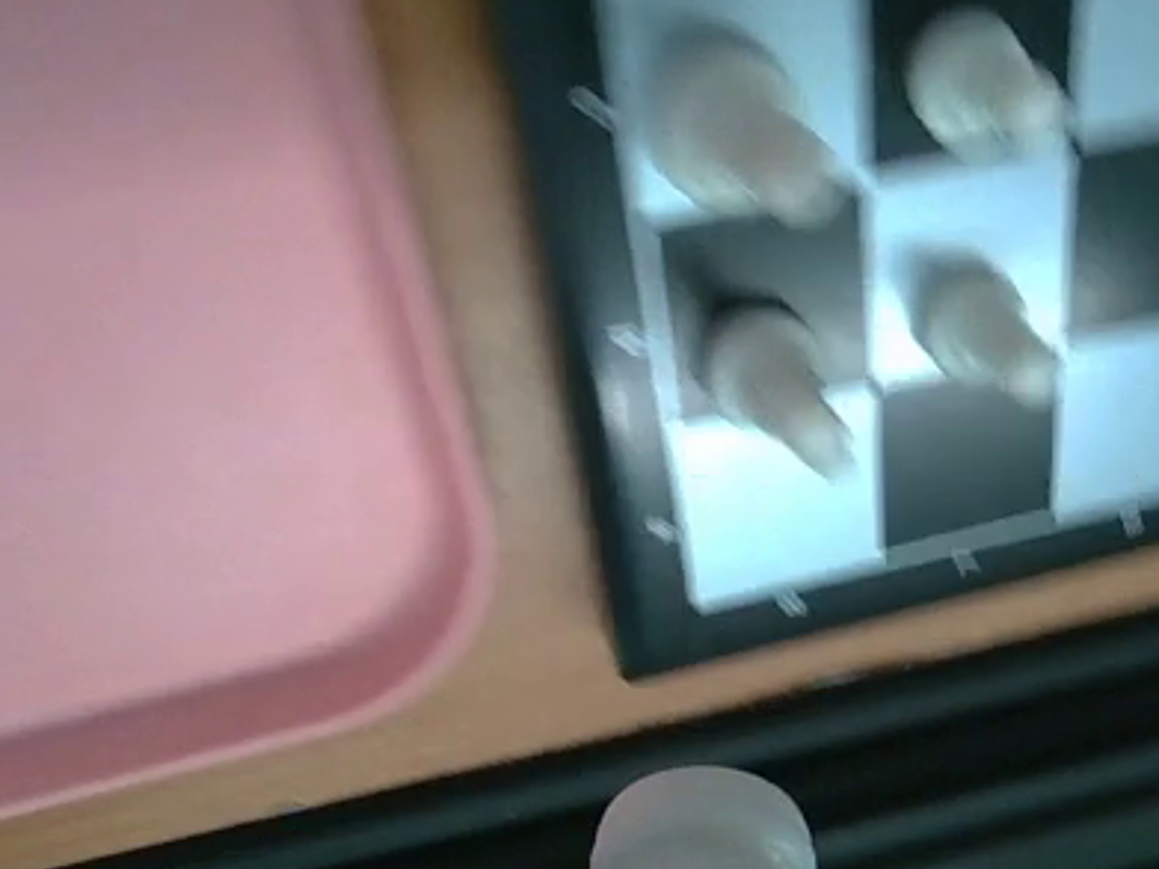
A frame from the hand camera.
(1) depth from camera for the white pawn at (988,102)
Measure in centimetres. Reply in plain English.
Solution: The white pawn at (988,102) lies at roughly 14.3 centimetres from the camera.
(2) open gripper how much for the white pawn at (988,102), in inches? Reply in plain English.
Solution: Measured across, the white pawn at (988,102) comes to 0.6 inches.
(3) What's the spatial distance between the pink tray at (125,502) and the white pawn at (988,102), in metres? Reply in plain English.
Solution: Straight-line distance, the pink tray at (125,502) to the white pawn at (988,102): 0.134 metres.
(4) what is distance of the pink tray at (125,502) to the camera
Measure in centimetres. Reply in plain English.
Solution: The camera is separated from the pink tray at (125,502) by 17.2 centimetres.
